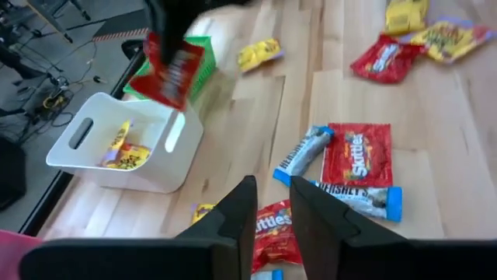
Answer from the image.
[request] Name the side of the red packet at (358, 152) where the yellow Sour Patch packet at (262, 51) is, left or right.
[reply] left
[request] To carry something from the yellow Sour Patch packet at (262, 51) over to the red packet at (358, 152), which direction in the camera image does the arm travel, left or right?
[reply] right
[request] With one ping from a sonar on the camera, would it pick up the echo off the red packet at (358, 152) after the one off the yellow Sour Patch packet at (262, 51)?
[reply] no
